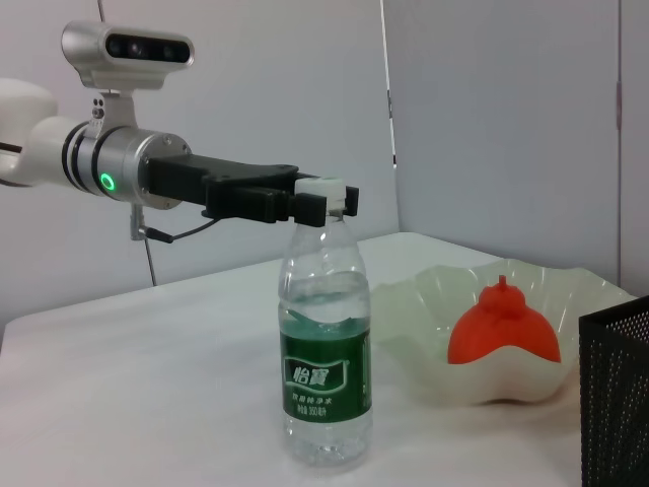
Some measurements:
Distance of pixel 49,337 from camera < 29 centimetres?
no
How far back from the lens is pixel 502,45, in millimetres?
754
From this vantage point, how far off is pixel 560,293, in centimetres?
55.1
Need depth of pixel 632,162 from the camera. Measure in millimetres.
639
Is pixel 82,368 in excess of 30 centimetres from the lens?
yes
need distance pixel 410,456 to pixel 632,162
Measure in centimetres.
41.3
